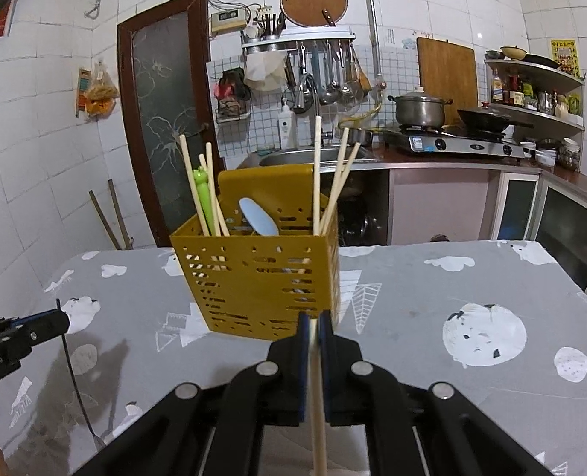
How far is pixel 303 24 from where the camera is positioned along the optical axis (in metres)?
1.090

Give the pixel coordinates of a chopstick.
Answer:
(319, 438)

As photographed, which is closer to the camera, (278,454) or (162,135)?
(278,454)

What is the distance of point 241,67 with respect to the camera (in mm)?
1206

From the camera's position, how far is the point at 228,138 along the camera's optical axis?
141.7cm

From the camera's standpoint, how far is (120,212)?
1596 millimetres

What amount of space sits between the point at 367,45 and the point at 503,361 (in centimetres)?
155.6

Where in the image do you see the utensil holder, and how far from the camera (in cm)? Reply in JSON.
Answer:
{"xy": [255, 282], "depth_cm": 23.3}

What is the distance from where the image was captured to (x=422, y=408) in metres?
0.060

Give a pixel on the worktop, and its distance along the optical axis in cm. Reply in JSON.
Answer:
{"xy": [460, 292], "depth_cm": 27.9}

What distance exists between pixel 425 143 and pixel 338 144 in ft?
1.736

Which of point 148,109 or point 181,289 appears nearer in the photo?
point 181,289

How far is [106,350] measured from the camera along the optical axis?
26.0cm

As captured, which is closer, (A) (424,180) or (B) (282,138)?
(A) (424,180)

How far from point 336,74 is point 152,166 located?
124.7cm

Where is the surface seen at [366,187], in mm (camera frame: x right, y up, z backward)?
(310, 218, -1084)

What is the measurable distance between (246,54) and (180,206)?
103.4 centimetres

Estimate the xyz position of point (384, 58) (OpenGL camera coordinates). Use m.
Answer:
(0.489, 1.032, -1.174)

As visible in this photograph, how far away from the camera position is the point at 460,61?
3.631ft

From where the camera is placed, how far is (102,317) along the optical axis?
0.315m
